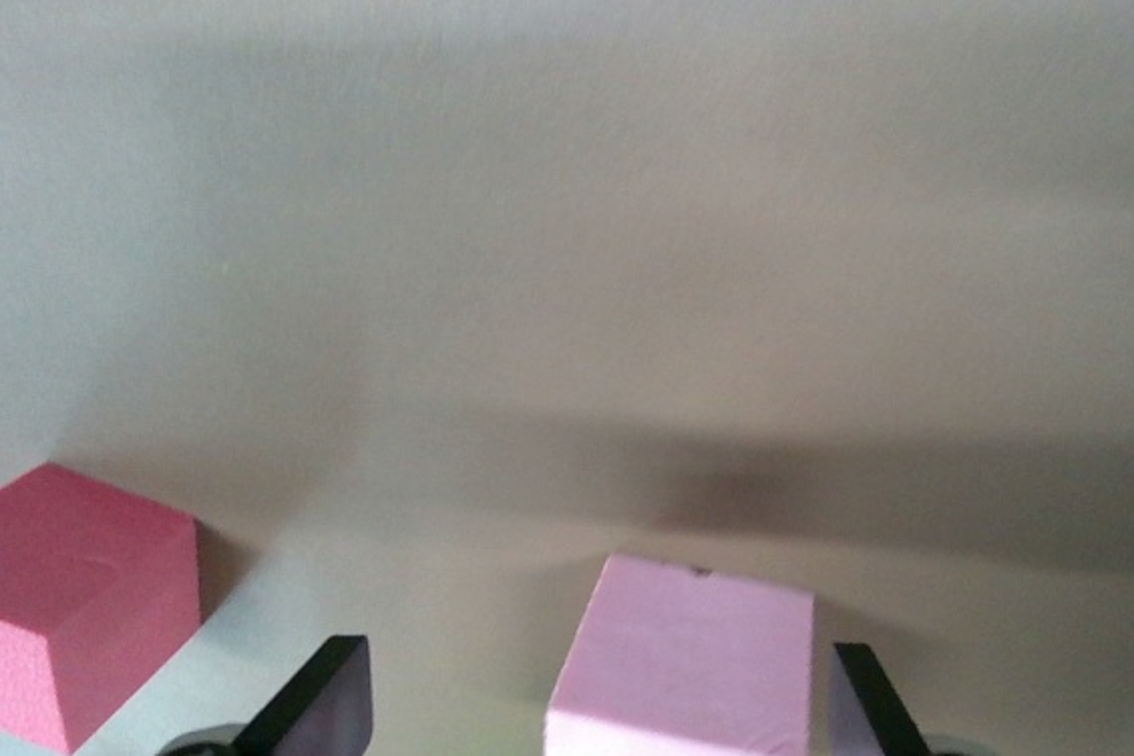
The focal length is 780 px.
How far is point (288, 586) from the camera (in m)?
0.271
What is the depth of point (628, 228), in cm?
18.6
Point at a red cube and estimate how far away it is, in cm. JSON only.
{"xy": [89, 588], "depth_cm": 23.5}
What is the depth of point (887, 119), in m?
0.163
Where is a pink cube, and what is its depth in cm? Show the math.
Location: (684, 720)
Opposite edges: (549, 705), (808, 721)
Size in pixels = √((808 − 549)² + (721 − 705)²) = 259 px
True size ≈ 6.2 cm
Depth = focal length × true size / size in pixels = 780 × 6.2 / 259 = 18.7 cm
